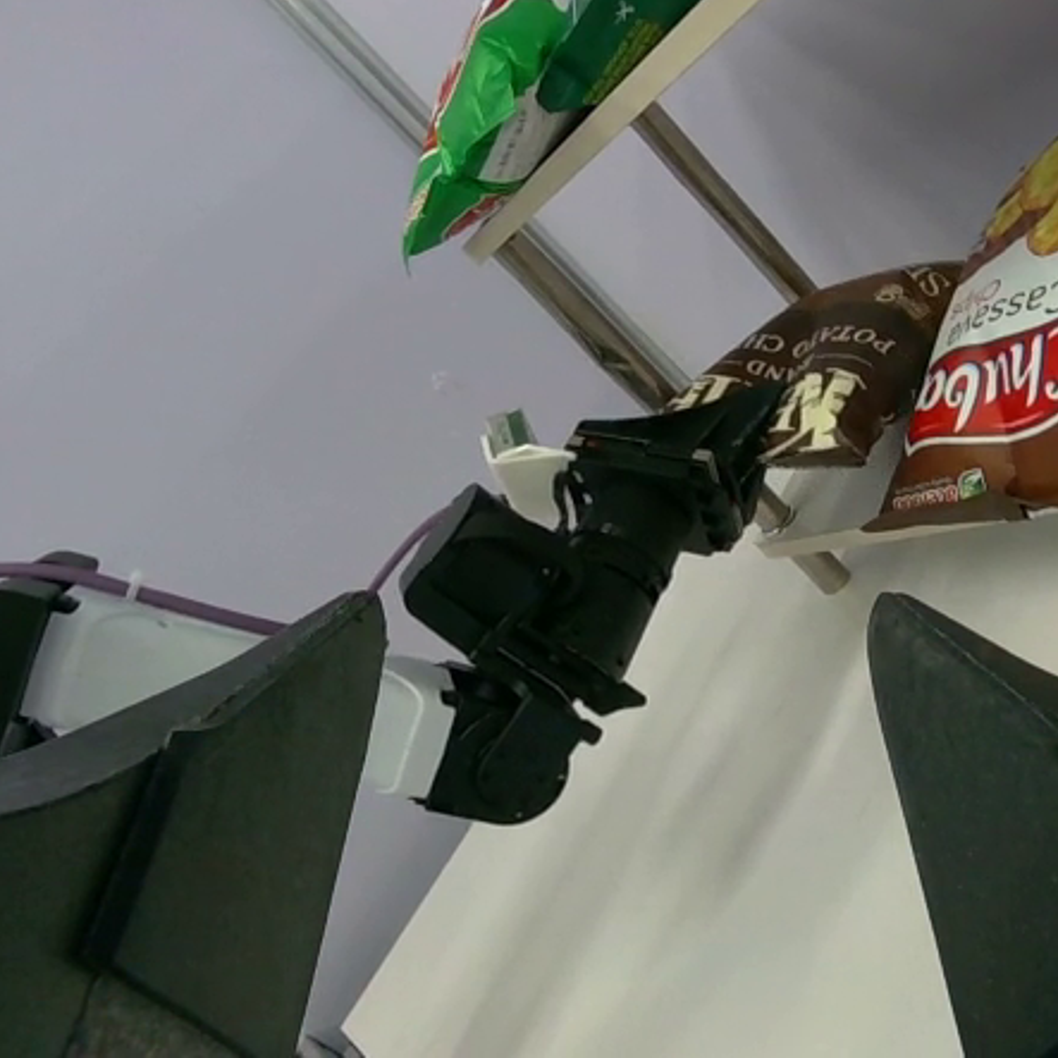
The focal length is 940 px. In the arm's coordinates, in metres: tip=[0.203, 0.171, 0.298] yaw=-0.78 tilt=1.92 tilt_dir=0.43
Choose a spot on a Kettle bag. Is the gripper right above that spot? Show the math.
Kettle bag: at (851, 378)
Spot straight below the gripper: below the picture
Error right in the picture ~ 0.049 m
Error up in the picture ~ 0.363 m
Picture right, in the arm's axes = (cos(yaw), sin(yaw)) = (cos(-0.78), sin(-0.78)) = (0.711, -0.703)
Picture up, in the arm's axes = (-sin(yaw), cos(yaw)) = (0.703, 0.711)
Move = error right * picture right + error up * picture up = 0.049 * (0.711, -0.703) + 0.363 * (0.703, 0.711) = (0.290, 0.224) m
Goal = tip + move = (0.203, 0.171) + (0.290, 0.224) = (0.493, 0.395) m
Distance to move = sqrt(0.290**2 + 0.224**2) = 0.366 m
Lined up (within 0.02 m)? 0.366 >= 0.02, so no
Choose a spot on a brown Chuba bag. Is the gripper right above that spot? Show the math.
Brown Chuba bag: at (1054, 366)
Spot straight below the gripper: below the picture
Error right in the picture ~ 0.119 m
Error up in the picture ~ 0.277 m
Picture right, in the arm's axes = (cos(yaw), sin(yaw)) = (cos(-0.78), sin(-0.78)) = (0.711, -0.703)
Picture up, in the arm's axes = (-sin(yaw), cos(yaw)) = (0.703, 0.711)
Move = error right * picture right + error up * picture up = 0.119 * (0.711, -0.703) + 0.277 * (0.703, 0.711) = (0.279, 0.113) m
Goal = tip + move = (0.203, 0.171) + (0.279, 0.113) = (0.482, 0.284) m
Distance to move = sqrt(0.279**2 + 0.113**2) = 0.301 m
Lined up (within 0.02 m)? 0.301 >= 0.02, so no
